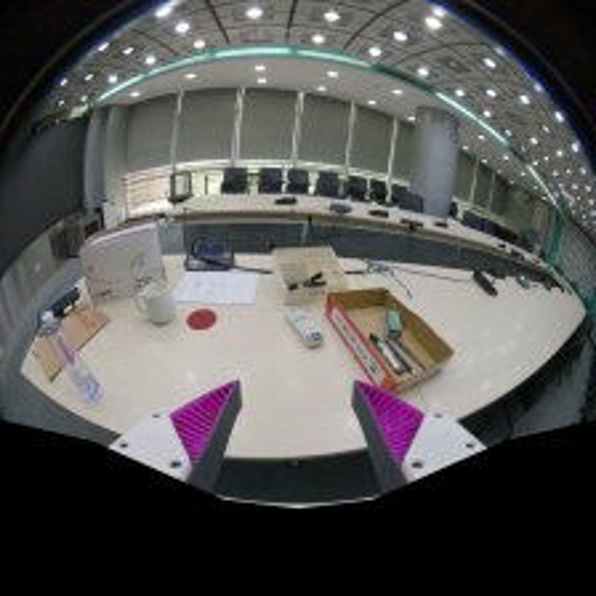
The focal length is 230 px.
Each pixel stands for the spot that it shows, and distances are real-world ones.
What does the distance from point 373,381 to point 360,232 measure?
228.5cm

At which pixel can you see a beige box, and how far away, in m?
(307, 267), 0.783 m

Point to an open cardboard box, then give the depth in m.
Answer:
[389, 339], 0.624 m

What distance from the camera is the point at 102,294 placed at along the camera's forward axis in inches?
23.10

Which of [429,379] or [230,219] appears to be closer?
[429,379]

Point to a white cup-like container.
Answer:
(158, 307)

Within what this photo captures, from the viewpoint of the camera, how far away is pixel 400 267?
1085mm

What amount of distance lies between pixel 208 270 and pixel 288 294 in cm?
38.0

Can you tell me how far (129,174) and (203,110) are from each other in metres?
2.187

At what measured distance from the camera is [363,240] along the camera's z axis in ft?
8.441

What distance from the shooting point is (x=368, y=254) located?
2.688 metres

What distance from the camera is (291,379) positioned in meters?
0.492

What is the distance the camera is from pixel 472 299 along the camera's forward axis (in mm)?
900

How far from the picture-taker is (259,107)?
12.423ft

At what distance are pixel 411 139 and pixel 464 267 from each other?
183.44 inches

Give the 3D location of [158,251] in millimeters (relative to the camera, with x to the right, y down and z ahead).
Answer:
(-470, -151, 661)

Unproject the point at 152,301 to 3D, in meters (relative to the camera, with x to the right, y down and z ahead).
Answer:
(-0.391, 0.014, 0.532)

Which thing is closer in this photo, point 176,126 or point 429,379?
point 429,379

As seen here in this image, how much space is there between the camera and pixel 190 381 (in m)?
0.446

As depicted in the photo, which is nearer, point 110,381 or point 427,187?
point 110,381
